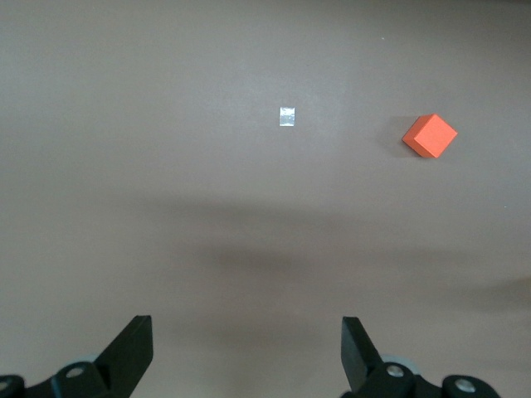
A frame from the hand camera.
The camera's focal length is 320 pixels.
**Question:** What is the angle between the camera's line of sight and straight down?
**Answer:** 9 degrees

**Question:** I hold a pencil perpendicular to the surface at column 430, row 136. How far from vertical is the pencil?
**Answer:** 2 degrees

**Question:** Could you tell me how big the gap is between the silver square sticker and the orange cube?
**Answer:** 17.5 centimeters

